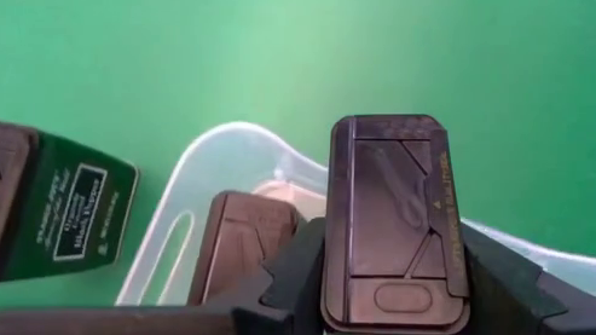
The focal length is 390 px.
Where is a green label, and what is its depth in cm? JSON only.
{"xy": [32, 201], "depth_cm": 14.8}
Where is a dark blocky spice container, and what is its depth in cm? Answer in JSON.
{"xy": [394, 209], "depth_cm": 9.0}
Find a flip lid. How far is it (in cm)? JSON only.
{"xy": [395, 155], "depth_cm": 9.8}
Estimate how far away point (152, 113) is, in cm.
23.3
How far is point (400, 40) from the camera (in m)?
0.250
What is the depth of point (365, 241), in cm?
8.6
